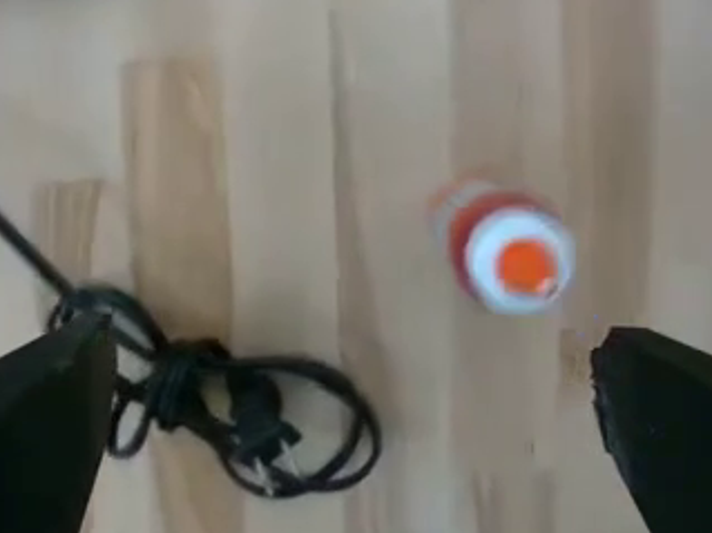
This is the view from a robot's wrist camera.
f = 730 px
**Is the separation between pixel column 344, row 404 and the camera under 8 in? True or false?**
false

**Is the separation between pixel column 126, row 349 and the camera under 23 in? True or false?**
true

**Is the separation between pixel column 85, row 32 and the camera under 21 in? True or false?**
true

